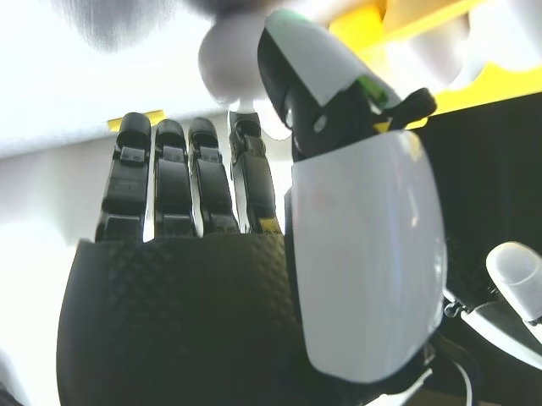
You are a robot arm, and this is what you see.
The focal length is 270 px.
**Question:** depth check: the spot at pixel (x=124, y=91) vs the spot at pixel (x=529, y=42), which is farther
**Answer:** the spot at pixel (x=124, y=91)

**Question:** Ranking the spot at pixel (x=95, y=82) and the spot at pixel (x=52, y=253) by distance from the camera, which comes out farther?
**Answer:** the spot at pixel (x=52, y=253)

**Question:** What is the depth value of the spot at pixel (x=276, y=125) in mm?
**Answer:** 245 millimetres

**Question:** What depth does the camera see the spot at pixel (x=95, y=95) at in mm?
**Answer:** 196 millimetres

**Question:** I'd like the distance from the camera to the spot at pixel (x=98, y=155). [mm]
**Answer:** 338 millimetres

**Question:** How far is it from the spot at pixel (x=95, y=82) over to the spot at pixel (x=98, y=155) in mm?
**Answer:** 194 millimetres

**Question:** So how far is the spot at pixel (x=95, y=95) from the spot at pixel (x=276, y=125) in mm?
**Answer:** 146 millimetres

